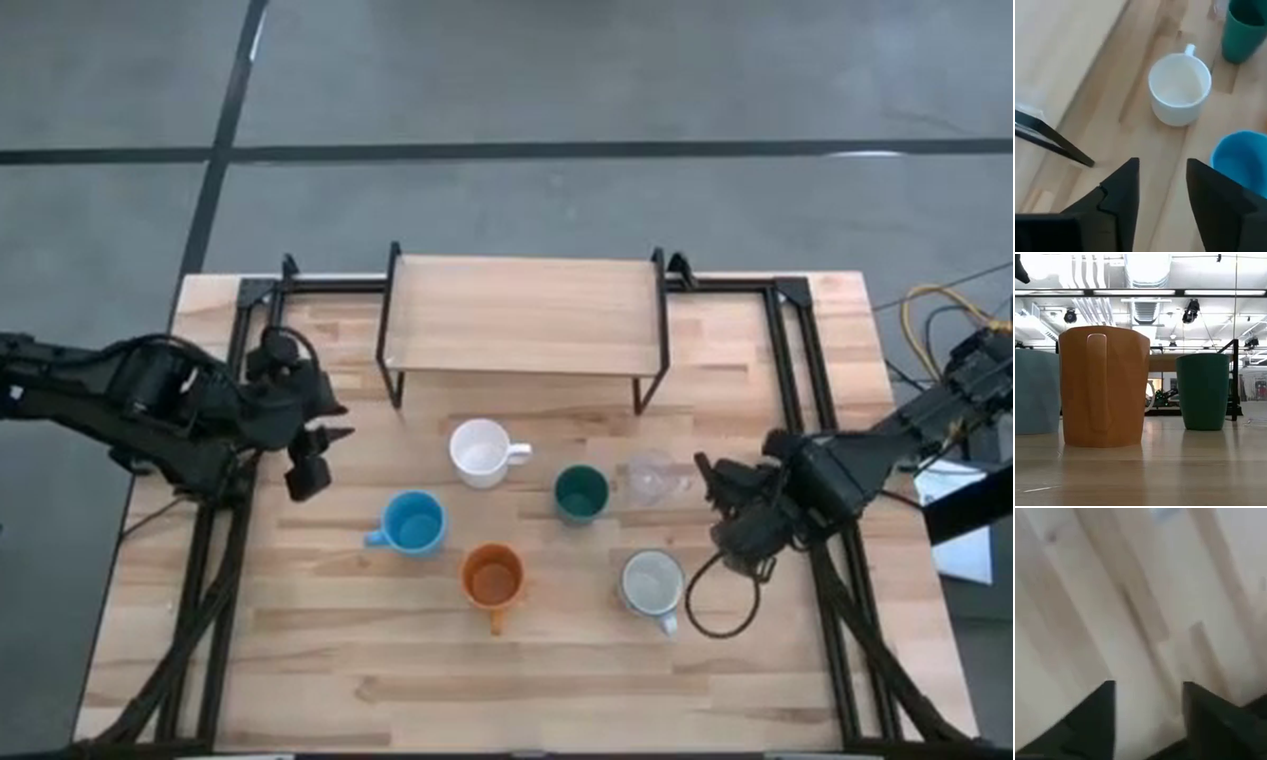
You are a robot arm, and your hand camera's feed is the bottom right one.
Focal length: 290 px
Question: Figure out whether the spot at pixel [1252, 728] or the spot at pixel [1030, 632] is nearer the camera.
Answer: the spot at pixel [1252, 728]

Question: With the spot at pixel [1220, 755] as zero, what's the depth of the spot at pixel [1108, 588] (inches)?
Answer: 6.1 inches

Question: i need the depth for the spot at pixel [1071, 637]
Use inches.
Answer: 9.2 inches

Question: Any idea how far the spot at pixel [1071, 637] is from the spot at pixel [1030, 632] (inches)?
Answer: 1.2 inches

